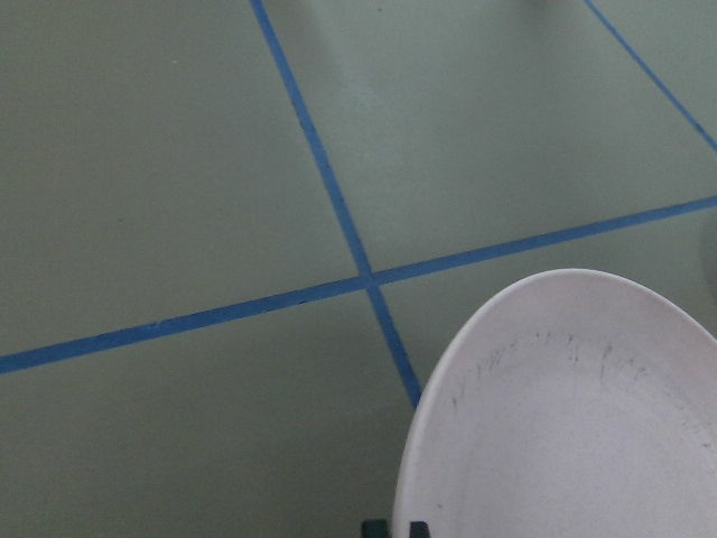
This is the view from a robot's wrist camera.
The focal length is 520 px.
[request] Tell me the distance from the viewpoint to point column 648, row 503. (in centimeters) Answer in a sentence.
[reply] In this image, the depth of point column 648, row 503 is roughly 23.5 centimetres.
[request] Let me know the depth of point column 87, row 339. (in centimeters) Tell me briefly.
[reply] Point column 87, row 339 sits 28.7 centimetres from the camera.
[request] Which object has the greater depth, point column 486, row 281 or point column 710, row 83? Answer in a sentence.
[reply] Looking at point column 486, row 281 and point column 710, row 83, the one further back is point column 710, row 83.
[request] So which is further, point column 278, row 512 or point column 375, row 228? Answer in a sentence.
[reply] Between point column 278, row 512 and point column 375, row 228, the more distant from the lens is point column 375, row 228.
